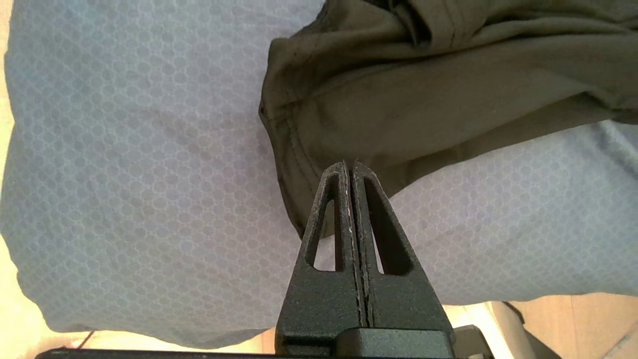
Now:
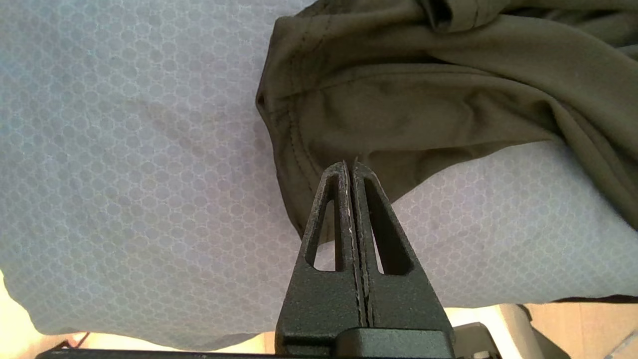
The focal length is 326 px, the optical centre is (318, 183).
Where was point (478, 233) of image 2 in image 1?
[464, 232]
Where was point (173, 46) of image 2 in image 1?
[184, 60]
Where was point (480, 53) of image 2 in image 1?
[462, 68]
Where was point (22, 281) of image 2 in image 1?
[38, 278]
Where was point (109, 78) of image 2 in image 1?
[125, 89]
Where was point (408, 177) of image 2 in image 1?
[399, 180]
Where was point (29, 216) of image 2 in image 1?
[48, 216]
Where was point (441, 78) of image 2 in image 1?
[427, 89]
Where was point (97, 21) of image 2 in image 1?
[115, 37]
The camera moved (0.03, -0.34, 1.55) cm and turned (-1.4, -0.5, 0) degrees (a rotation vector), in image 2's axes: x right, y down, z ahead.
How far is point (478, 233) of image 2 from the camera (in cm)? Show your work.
In image 1: (464, 232)
Lens distortion: small
Corrected for the turn = (464, 232) rotated by (1.4, 0.5, 0) degrees = (467, 224)
Disparity in x = 467 - 478 = -11 px
Pixels from centre = 467 - 318 = 149 px
Depth = (focal length · move right - pixels from centre · move ahead) / disparity = (326 · 0.03 - 149 · 1.55) / (-11) = (9.78 - 230.95) / (-11) = -221.17 / (-11) = 20.1 cm
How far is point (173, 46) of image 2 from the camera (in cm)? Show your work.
In image 1: (184, 60)
Lens distortion: small
Corrected for the turn = (184, 60) rotated by (1.4, 0.5, 0) degrees = (186, 51)
Disparity in x = 186 - 173 = 13 px
Pixels from centre = 186 - 318 = -132 px
Depth = (focal length · move right - pixels from centre · move ahead) / disparity = (326 · 0.03 - (-132) · 1.55) / 13 = (9.78 - (-204.6)) / 13 = 214.38 / 13 = 16.5 cm
